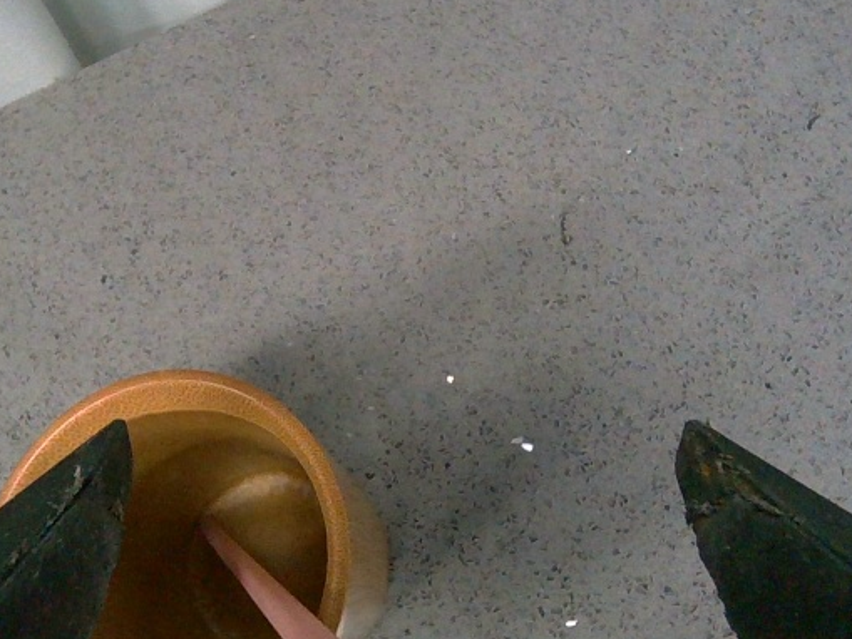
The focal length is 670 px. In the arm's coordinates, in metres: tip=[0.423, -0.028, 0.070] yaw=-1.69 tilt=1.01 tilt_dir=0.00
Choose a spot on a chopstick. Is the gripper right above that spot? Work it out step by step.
Chopstick: at (288, 611)
Spot straight below the gripper: (435, 554)
Offset right in the image ≈ -0.026 m
Offset up in the image ≈ -0.022 m
Image right, in the arm's axes = (cos(yaw), sin(yaw)) = (cos(-1.69), sin(-1.69)) = (-0.119, -0.993)
Image up, in the arm's axes = (-sin(yaw), cos(yaw)) = (0.993, -0.119)
Move = offset right × image right + offset up × image up = -0.026 × (-0.119, -0.993) + (-0.022) × (0.993, -0.119) = (-0.019, 0.028) m
Target = tip + move = (0.423, -0.028) + (-0.019, 0.028) = (0.404, 0.000) m
Length of the move = √((-0.019)² + 0.028²) = 0.034 m
Lined up (within 0.02 m)? 0.034 ≥ 0.02, so no
